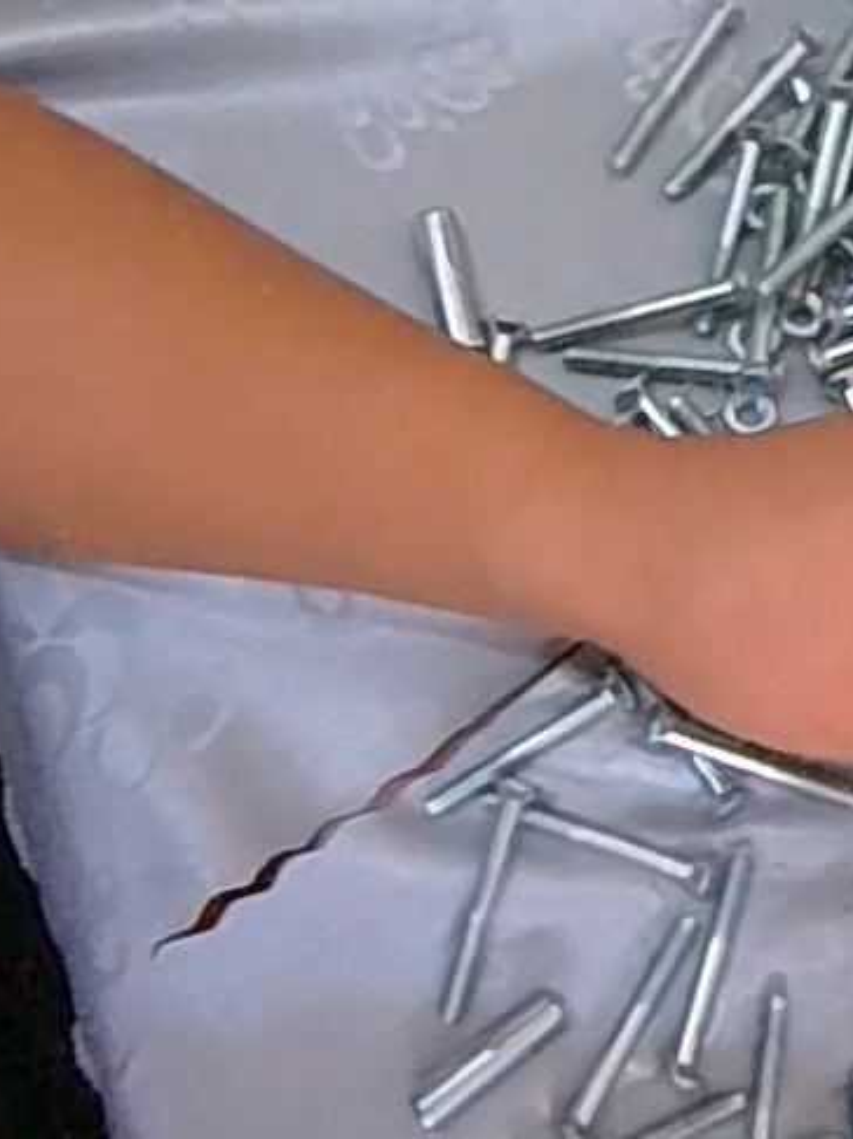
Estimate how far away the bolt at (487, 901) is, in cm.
35.4
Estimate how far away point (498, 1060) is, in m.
0.341
